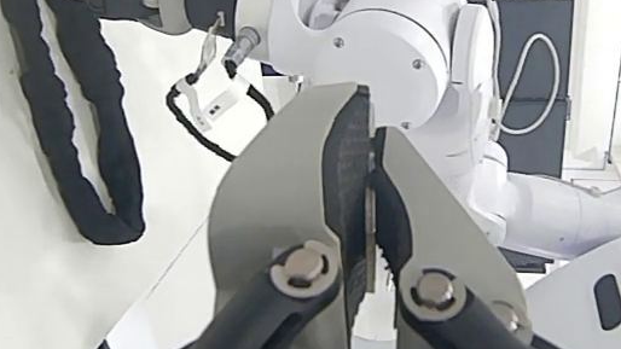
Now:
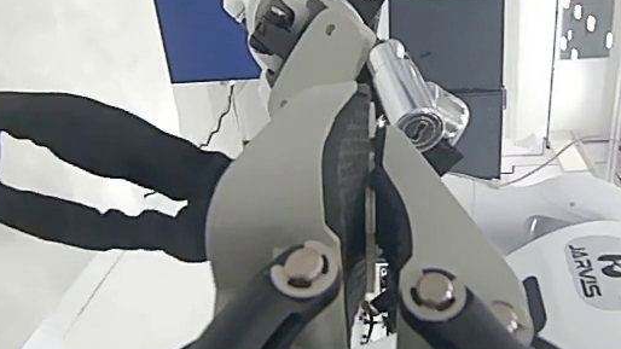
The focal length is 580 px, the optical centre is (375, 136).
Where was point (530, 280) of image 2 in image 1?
[608, 278]
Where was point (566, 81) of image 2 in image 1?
out of view
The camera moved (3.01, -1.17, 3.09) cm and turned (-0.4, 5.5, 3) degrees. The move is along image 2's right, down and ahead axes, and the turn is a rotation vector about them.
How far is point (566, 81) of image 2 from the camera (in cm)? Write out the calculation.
Same point in image 1: out of view, so can't triangulate
Depth ≈ 718.9 cm
